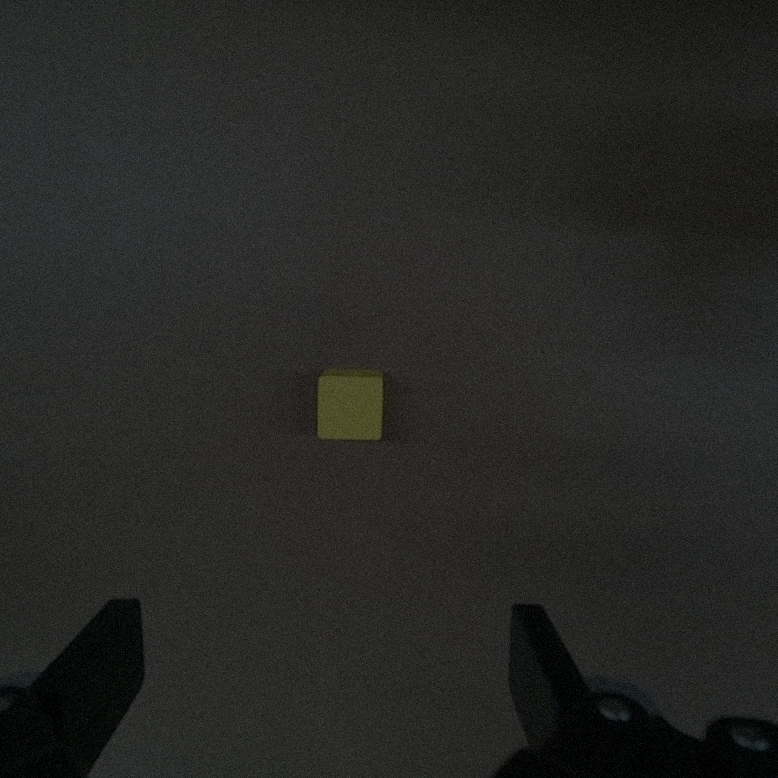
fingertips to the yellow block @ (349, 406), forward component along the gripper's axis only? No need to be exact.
325 millimeters

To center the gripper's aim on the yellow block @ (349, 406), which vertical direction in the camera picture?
Up

